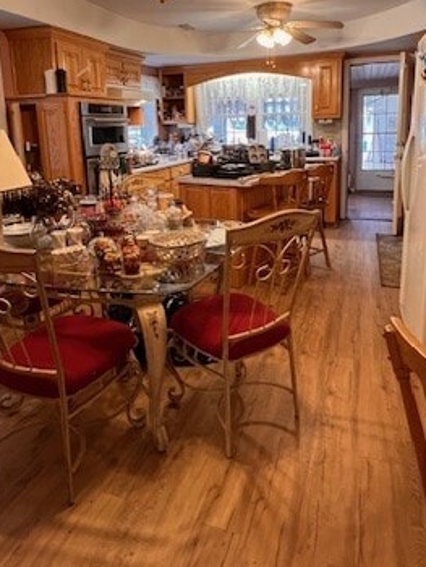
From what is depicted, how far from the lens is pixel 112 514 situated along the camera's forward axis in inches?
69.2

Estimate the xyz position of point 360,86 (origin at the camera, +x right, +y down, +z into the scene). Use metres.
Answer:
(2.72, -3.65, 7.21)

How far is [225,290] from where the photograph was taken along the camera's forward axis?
1695mm

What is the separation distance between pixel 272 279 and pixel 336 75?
4501mm

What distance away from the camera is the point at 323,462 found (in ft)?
6.45

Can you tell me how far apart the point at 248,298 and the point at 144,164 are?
11.5 ft

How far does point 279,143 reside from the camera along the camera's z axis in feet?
20.2

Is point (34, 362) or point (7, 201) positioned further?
point (7, 201)

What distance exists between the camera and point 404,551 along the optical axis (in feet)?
5.23

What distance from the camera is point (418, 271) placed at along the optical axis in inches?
97.5

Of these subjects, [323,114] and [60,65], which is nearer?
[60,65]

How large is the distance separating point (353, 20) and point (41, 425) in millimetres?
5191

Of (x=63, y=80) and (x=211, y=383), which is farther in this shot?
(x=63, y=80)

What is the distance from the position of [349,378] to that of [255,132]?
472 cm

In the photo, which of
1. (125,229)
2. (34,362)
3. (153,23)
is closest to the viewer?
(34,362)

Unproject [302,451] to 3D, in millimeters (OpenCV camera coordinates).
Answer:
(391, 699, 2029)

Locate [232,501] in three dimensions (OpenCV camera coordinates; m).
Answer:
(0.07, 0.79, 1.80)

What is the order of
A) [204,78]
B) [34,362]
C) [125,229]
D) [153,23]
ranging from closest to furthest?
[34,362], [125,229], [153,23], [204,78]

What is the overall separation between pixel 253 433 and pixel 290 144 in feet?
15.9

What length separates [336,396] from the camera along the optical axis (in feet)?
7.77

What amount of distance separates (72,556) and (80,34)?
3.93 meters

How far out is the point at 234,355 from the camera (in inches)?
73.3

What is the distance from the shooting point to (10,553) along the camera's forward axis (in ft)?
5.39
